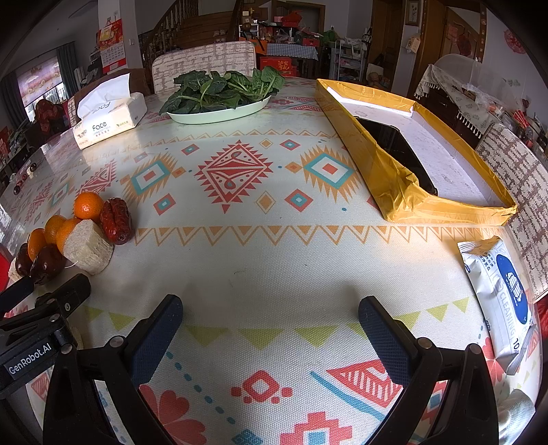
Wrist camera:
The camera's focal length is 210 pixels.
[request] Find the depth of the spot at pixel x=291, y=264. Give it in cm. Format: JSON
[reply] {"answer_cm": 12.9}
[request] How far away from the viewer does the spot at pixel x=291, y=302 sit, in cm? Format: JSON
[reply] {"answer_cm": 11.4}
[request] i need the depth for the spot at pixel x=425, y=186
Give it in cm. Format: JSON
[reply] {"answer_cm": 15.6}
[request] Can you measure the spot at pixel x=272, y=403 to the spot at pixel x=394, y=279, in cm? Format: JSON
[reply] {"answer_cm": 10.6}
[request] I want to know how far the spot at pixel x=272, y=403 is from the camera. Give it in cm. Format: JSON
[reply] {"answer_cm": 8.1}
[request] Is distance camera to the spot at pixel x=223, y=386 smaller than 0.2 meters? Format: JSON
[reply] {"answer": true}
